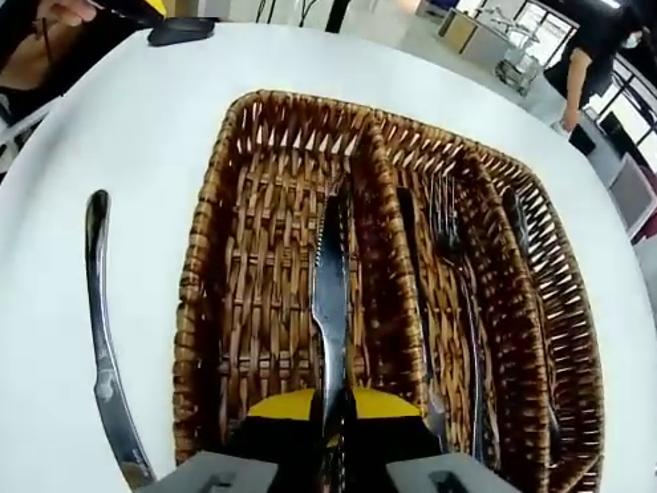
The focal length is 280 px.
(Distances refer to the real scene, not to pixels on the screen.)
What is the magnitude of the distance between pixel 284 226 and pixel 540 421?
0.610 feet

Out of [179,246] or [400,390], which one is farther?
[179,246]

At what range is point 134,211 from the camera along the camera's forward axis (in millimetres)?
146

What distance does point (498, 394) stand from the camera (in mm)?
134

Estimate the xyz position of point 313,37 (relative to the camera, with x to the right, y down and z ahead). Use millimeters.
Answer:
(-22, -326, 349)

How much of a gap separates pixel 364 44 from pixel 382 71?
0.357ft

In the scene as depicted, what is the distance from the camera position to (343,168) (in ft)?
0.64

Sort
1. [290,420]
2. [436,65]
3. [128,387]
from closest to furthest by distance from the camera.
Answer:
[290,420] < [128,387] < [436,65]

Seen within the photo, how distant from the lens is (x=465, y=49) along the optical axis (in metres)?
3.23

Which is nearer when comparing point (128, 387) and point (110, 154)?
point (128, 387)

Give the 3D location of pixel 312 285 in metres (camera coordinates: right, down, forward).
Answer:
(-0.008, 0.020, 0.142)

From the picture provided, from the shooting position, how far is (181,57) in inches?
9.85

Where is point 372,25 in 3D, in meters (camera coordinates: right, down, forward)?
(0.560, -2.874, 2.786)

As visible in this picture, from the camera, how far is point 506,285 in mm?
147

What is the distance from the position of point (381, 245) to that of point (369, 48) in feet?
1.33

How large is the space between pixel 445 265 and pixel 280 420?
0.14 meters

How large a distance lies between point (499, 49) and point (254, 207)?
16.804 feet

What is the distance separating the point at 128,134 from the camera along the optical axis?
0.572 feet

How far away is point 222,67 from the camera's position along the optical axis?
249 millimetres

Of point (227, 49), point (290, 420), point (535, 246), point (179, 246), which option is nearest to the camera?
point (290, 420)

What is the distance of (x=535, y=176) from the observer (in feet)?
0.65

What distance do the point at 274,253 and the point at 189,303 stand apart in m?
0.07

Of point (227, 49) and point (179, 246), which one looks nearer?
point (179, 246)
